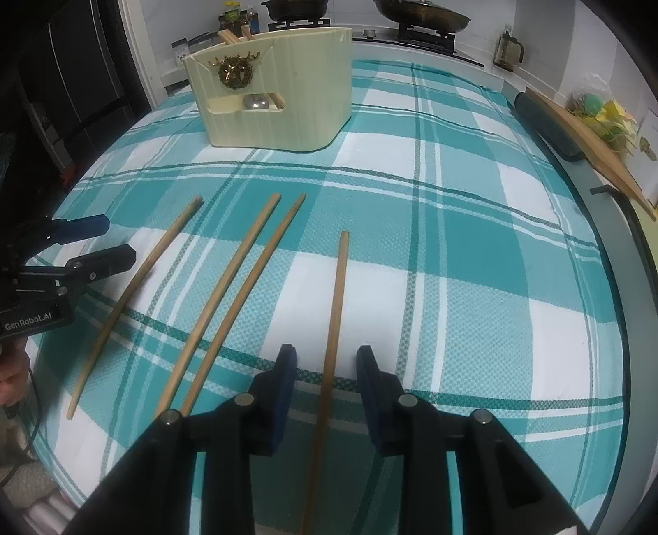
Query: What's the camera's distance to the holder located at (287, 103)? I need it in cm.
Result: Maybe 18.0 cm.
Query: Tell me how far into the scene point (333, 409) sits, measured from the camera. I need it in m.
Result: Depth: 0.121 m.
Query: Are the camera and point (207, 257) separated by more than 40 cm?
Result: nope
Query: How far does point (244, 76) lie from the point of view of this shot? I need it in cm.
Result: Depth: 15.8 cm.
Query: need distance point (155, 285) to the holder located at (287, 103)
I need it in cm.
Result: About 18.8 cm, straight-line.
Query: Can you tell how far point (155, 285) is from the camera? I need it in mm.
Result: Around 160 mm.
